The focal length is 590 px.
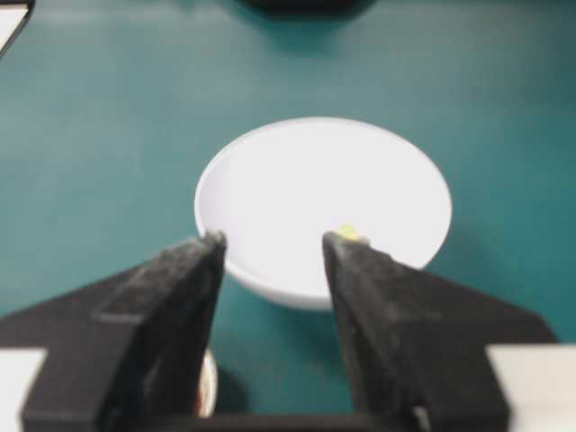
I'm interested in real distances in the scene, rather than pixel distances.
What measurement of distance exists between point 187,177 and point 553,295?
282 mm

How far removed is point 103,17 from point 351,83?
308 millimetres

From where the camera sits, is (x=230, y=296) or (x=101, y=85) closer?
(x=230, y=296)

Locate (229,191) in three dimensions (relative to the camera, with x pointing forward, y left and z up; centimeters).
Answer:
(39.2, 3.7, 2.2)

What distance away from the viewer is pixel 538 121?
1.724 ft

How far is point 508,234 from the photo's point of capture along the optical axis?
1.394 ft

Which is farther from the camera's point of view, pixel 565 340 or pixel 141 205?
pixel 141 205

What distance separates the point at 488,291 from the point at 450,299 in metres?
0.313

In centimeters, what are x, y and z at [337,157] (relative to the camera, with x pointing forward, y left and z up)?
(42.1, -3.8, 4.8)

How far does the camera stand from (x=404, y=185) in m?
0.398

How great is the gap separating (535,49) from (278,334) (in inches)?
17.69

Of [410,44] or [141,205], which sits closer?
[141,205]

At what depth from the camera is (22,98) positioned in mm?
554

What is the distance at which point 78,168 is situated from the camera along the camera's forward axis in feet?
1.571

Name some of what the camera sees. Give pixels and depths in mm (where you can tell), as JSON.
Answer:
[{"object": "bowl", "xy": [296, 171], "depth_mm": 422}, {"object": "block", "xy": [350, 233]}]

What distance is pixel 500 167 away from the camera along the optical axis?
47.9 cm

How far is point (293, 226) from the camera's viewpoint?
41.4 cm

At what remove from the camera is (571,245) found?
1.369 feet
